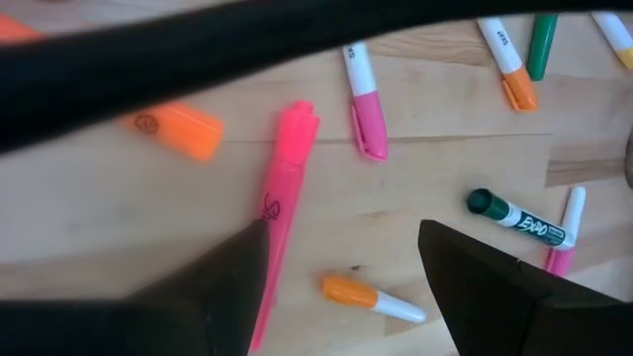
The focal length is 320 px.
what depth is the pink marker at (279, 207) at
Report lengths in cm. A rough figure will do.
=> 15 centimetres
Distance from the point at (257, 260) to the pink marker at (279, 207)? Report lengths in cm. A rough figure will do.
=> 6 centimetres
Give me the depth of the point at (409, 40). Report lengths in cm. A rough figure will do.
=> 18 centimetres
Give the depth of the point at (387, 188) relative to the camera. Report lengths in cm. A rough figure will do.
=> 19 centimetres
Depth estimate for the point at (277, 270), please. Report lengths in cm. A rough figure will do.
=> 16 centimetres
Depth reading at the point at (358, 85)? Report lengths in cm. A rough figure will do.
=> 16 centimetres
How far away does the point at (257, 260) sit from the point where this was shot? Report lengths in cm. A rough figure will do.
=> 9 centimetres
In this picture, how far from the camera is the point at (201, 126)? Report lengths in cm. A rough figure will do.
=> 13 centimetres
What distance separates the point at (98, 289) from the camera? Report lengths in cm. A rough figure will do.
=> 14 centimetres
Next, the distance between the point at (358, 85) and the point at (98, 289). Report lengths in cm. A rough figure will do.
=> 15 centimetres
